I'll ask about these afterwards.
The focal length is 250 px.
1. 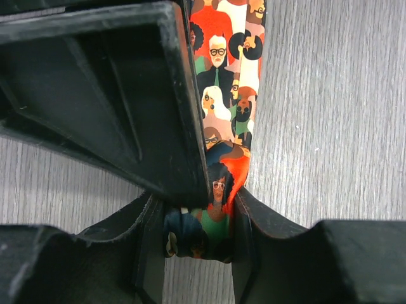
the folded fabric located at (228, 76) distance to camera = 125mm
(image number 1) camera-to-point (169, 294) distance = 154mm
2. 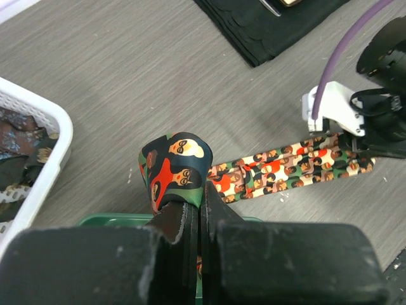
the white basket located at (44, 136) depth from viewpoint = 322mm
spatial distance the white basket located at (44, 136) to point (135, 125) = 124mm
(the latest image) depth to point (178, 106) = 404mm
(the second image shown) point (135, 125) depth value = 392mm
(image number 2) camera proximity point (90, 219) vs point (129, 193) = Point (90, 219)
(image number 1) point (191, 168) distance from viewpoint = 91mm
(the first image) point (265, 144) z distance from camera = 157mm
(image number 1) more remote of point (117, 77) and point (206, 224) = Point (206, 224)
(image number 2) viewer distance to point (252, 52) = 418mm
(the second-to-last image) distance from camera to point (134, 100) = 72mm
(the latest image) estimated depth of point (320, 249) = 32mm
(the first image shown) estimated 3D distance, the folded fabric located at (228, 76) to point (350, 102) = 88mm
